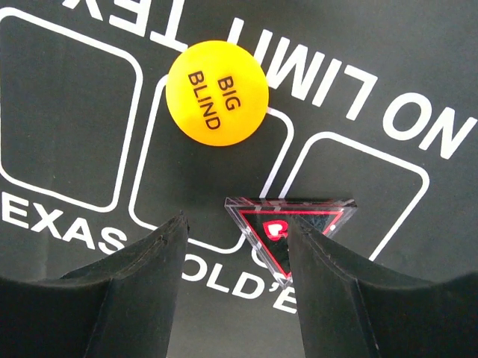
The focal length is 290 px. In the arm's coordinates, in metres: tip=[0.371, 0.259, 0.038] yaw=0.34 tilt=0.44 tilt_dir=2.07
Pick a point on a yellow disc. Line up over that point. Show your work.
Yellow disc: at (216, 86)
Where the gripper would land: (238, 207)
Gap right in the image ≈ -0.010 m
Gap up in the image ≈ 0.064 m
Image right, in the arm's axes = (cos(yaw), sin(yaw)) = (cos(0.34), sin(0.34)) = (0.943, 0.333)
Image up, in the arm's axes = (-sin(yaw), cos(yaw)) = (-0.333, 0.943)
Move = gap right * image right + gap up * image up = -0.010 * (0.943, 0.333) + 0.064 * (-0.333, 0.943) = (-0.031, 0.057) m
Target = tip + move = (0.371, 0.259) + (-0.031, 0.057) = (0.340, 0.316) m
Length of the move = sqrt((-0.031)^2 + 0.057^2) = 0.065 m
Lined up before moving (within 0.02 m)? 0.065 >= 0.02, so no
